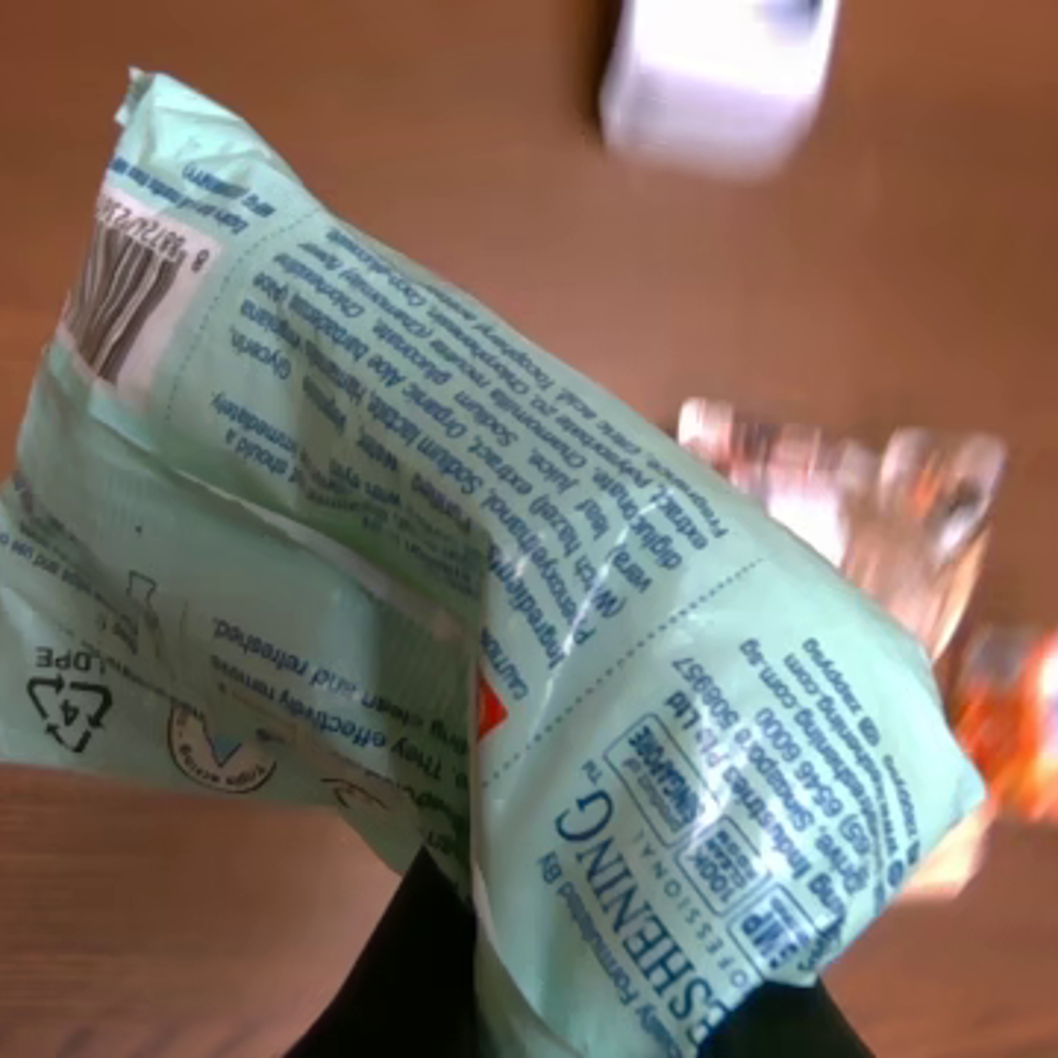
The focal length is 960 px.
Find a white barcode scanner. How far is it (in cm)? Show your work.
Location: (718, 60)
Endpoints: (603, 89), (821, 89)
Size in the image = 821 − 603 = 218 px
Actual size ≈ 9.3 cm
Distance from the camera = focal length × actual size ÷ size in the image = 960 × 9.3 ÷ 218 = 41.0 cm
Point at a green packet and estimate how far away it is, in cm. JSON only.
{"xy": [386, 592], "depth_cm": 8.1}
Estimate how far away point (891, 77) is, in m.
0.476
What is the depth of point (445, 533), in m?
0.076
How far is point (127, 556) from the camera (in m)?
0.088
